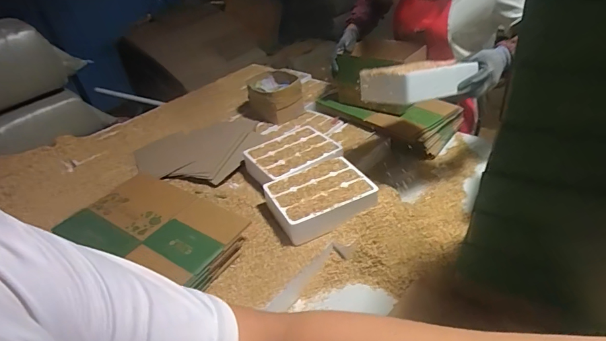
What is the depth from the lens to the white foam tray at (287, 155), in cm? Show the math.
Opposite edges: (247, 171), (329, 137)
Real size across the line of sight ≈ 26.6 cm
Apparent size = sqrt((329 - 247)^2 + (171 - 137)^2) = 89 px
Focal length ≈ 390 px
Distance = focal length * real size / apparent size = 390 * 26.6 / 89 = 116.6 cm
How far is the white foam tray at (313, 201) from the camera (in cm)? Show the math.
Opposite edges: (274, 218), (367, 177)
Real size across the line of sight ≈ 26.2 cm
Apparent size = sqrt((367 - 274)^2 + (218 - 177)^2) = 102 px
Distance = focal length * real size / apparent size = 390 * 26.2 / 102 = 100.2 cm
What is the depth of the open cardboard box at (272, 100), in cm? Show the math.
Opposite edges: (247, 97), (302, 97)
Real size across the line of sight ≈ 21.1 cm
Apparent size = 302 - 247 = 55 px
Distance = focal length * real size / apparent size = 390 * 21.1 / 55 = 149.6 cm
